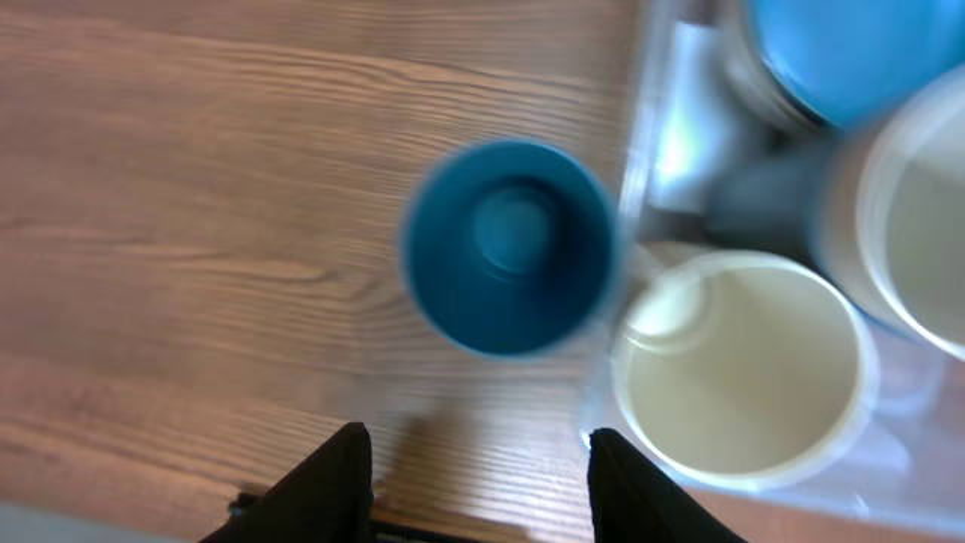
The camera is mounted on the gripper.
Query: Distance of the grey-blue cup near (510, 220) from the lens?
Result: 14.0 inches.
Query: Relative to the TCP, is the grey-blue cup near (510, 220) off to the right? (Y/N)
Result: Y.
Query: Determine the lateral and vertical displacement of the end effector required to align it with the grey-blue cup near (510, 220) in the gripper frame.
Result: Right by 0.7 inches, down by 2.0 inches.
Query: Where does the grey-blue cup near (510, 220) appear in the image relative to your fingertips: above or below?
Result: Above.
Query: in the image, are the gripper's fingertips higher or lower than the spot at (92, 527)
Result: Higher.
